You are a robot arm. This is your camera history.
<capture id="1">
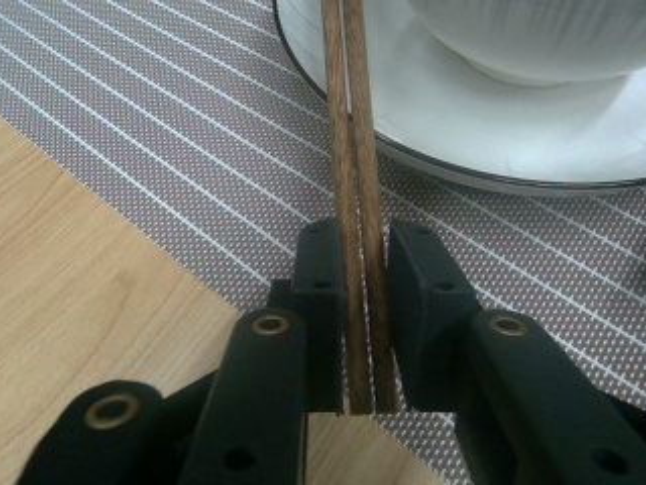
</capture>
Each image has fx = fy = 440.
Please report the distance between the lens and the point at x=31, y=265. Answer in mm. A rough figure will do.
151 mm.
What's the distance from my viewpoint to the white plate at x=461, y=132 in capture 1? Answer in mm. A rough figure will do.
152 mm.
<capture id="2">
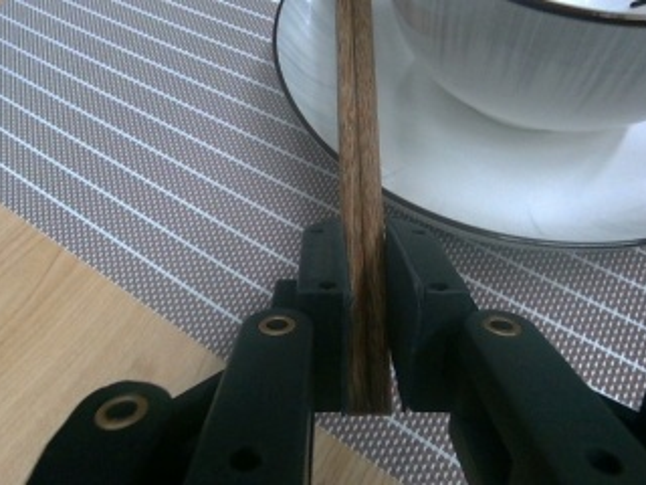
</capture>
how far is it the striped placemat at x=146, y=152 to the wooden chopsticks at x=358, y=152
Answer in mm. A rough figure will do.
106 mm.
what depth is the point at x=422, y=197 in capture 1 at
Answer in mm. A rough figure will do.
151 mm.
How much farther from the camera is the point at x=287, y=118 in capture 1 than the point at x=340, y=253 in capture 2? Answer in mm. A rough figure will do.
81 mm.
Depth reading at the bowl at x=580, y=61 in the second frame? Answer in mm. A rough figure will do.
98 mm.
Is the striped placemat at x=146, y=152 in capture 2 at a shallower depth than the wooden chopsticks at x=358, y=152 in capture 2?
No.
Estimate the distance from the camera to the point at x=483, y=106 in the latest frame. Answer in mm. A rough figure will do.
130 mm.
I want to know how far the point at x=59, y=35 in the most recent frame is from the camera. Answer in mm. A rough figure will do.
217 mm.
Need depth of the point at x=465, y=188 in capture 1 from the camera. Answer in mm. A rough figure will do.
151 mm.
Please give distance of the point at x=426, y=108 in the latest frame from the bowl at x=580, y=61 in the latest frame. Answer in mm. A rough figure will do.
72 mm.
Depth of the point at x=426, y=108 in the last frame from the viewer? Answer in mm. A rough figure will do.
167 mm.
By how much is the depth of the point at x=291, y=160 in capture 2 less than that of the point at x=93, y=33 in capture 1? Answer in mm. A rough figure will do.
35 mm.
